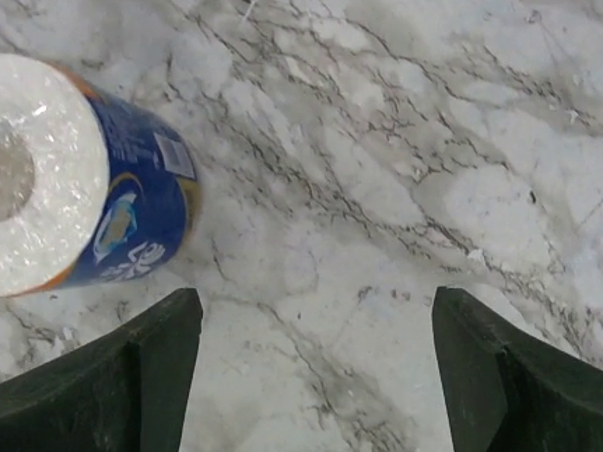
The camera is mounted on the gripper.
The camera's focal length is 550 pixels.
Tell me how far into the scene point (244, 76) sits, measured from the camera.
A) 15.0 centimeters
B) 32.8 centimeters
B) 32.8 centimeters
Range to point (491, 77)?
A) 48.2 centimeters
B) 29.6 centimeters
B) 29.6 centimeters
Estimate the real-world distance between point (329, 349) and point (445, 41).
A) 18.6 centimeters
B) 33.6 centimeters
A) 18.6 centimeters
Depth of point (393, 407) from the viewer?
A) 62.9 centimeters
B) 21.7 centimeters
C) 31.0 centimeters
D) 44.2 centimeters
C) 31.0 centimeters
